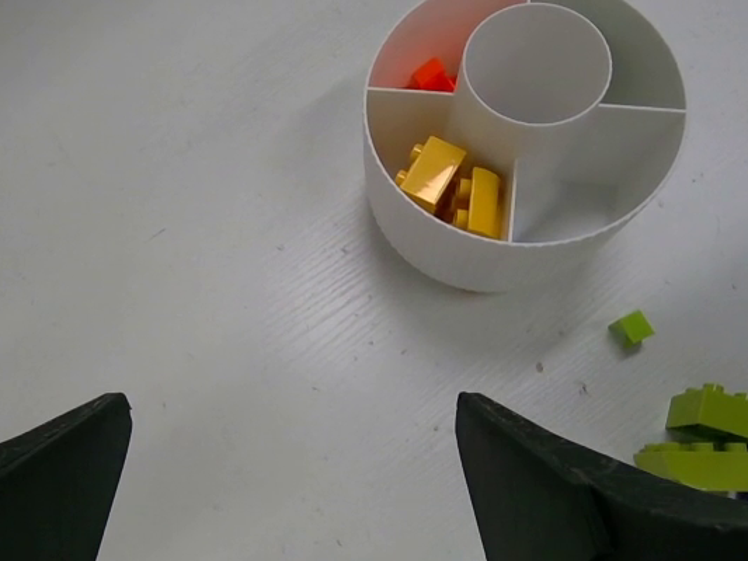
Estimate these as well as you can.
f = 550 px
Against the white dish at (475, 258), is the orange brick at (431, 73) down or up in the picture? up
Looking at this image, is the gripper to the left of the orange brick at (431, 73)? yes
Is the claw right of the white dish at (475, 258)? no
